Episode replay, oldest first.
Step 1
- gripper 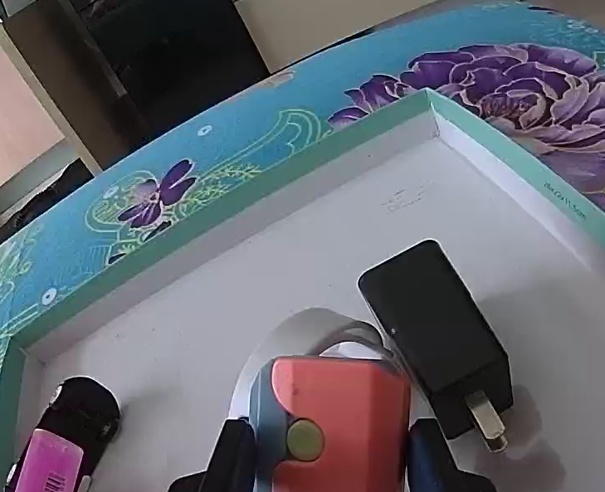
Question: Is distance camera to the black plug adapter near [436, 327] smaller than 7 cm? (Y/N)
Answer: N

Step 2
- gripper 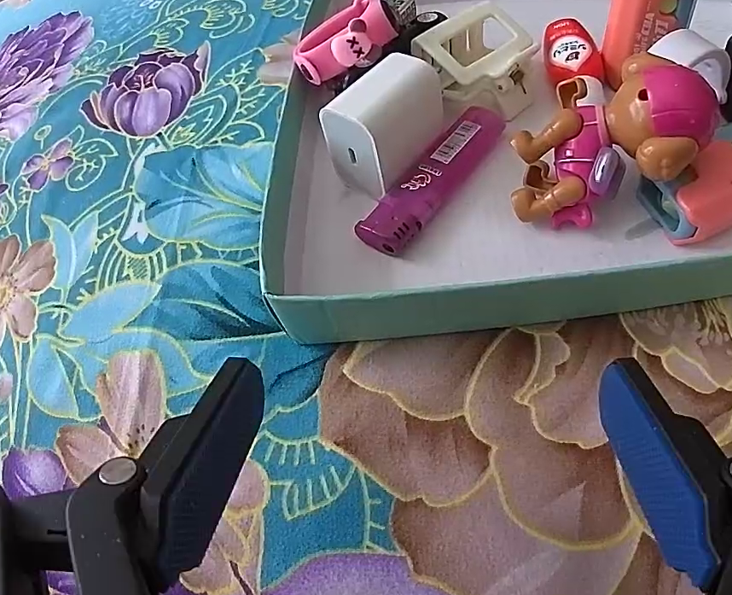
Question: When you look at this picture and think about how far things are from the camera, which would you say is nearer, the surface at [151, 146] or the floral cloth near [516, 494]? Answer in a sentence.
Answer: Of the surface at [151, 146] and the floral cloth near [516, 494], the camera is closer to the floral cloth near [516, 494].

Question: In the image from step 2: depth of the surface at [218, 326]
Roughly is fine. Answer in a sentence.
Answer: The camera sees the surface at [218, 326] at a depth of 19 cm.

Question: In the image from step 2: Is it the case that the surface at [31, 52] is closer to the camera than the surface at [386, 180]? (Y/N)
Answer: N

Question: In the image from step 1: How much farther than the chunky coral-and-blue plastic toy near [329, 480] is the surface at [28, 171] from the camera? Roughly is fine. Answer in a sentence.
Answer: Depth-wise, the surface at [28, 171] exceeds the chunky coral-and-blue plastic toy near [329, 480] by 143 cm.

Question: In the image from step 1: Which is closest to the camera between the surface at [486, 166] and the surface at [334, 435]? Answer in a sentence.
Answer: The nearer to the camera, of the surface at [486, 166] and the surface at [334, 435], is the surface at [334, 435].

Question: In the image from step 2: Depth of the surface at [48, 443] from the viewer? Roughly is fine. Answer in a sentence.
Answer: Measured from the camera, the surface at [48, 443] is 17 cm away.

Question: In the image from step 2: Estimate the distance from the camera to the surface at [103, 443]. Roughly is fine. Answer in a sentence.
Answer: Relative to the camera, the surface at [103, 443] sits at a depth of 17 cm.

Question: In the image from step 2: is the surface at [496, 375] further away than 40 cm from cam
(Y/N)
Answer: N

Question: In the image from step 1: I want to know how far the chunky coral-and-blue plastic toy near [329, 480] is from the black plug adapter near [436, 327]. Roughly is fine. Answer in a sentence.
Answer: The black plug adapter near [436, 327] lies at a distance from the chunky coral-and-blue plastic toy near [329, 480] of about 6 cm.

